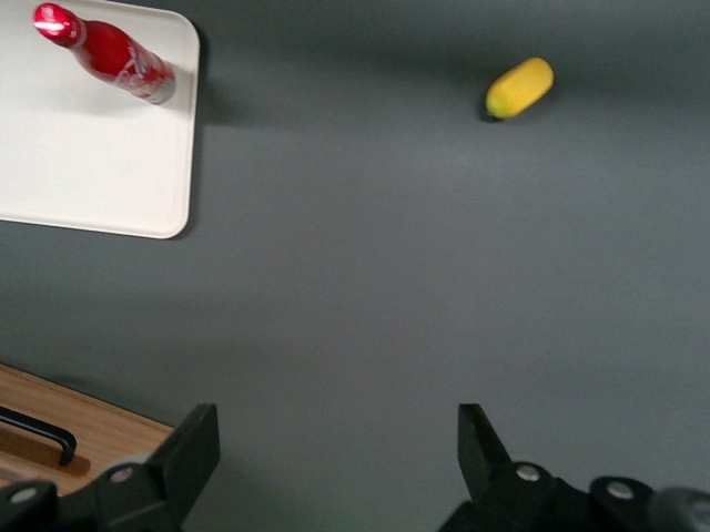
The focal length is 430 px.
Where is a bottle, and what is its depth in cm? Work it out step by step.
Pixel: (102, 49)
Endpoints: (90, 72), (119, 29)
Apparent span = √((119 - 90)² + (72 - 29)²) = 52 px
Real span ≈ 4.8 cm
Distance from the camera = focal length × real span / apparent span = 430 × 4.8 / 52 = 39.7 cm
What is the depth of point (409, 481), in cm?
62.6
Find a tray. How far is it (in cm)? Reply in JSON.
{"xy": [97, 160], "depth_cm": 52.0}
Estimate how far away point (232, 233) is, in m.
0.547
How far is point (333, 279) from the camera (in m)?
0.566
